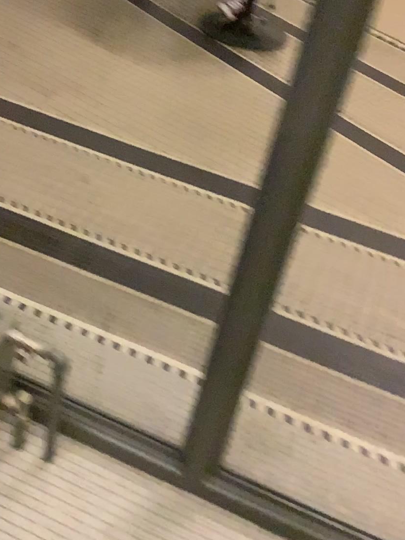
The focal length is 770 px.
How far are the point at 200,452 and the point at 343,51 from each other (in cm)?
81

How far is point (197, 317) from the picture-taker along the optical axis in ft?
6.58

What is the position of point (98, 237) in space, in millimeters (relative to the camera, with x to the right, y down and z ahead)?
(-295, -92, 2180)

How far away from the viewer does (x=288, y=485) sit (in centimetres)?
166

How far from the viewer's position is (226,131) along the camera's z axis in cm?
278

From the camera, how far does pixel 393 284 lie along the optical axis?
2.01 meters

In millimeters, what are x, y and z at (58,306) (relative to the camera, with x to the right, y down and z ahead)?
(-362, 93, 1936)

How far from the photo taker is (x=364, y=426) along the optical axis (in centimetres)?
182

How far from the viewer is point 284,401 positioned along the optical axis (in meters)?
1.82

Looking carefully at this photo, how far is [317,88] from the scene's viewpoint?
1.05 meters

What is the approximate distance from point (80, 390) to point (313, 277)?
0.66 metres

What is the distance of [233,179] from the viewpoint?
8.32 feet

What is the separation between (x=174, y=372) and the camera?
1.84m

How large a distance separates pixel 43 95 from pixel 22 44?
41 centimetres

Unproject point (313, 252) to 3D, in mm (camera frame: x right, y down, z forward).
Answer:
(284, -47, 2008)
